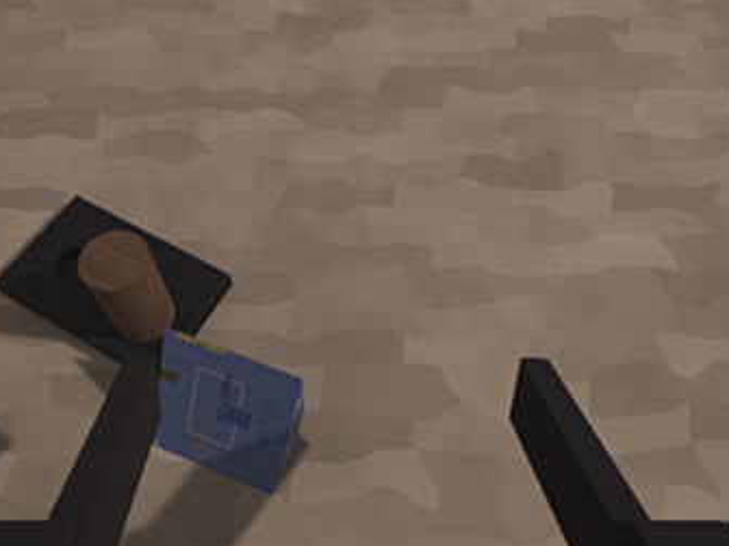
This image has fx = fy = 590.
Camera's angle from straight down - 29°
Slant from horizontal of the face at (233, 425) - 55°
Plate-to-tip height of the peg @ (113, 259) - 1.7 in
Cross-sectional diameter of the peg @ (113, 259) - 0.9 in
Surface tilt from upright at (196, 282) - 90°
